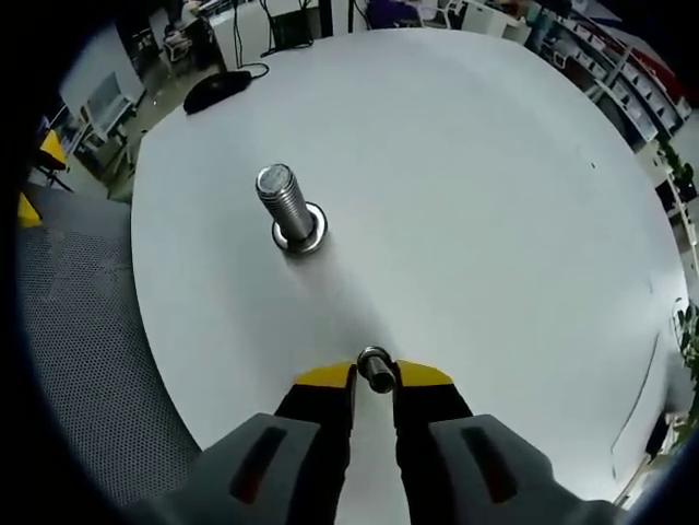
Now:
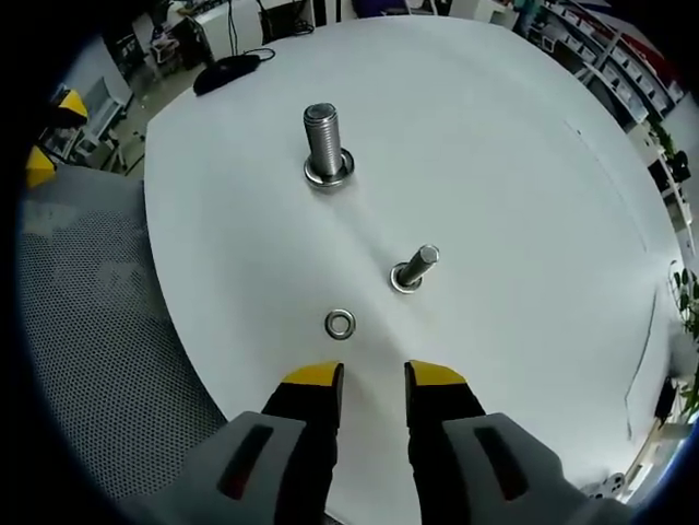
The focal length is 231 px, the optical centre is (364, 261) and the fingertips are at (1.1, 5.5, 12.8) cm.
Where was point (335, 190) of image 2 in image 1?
[310, 254]
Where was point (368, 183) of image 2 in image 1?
[348, 234]
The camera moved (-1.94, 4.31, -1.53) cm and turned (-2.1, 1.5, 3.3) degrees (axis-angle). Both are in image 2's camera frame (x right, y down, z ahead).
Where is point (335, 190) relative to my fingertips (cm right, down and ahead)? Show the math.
Match in image 1: (310, 254)
Lens distortion: small
Without the rotation = (310, 254) rotated by (2.1, -1.5, -3.3) degrees = (303, 249)
Shift in y = 249 - 190 = 59 px
Pixels from centre = 249 - 261 = -12 px
Depth = (focal length * move down - pixels from centre * move ahead) / shift = (231 * 4.31 - (-12) * (-1.53)) / 59 = (995.61 - 18.36) / 59 = 977.25 / 59 = 16.6 cm
Right of the camera ≈ -2.2 cm
Down from the camera ≈ -5.3 cm
From the fingertips = (right, down, depth) - fingertips = (-2.2, -5.3, 16.6) - (1.1, 5.5, 12.8) = (-3.3, -10.8, 3.8) cm
If I closed now, would that point be between the fingertips? no
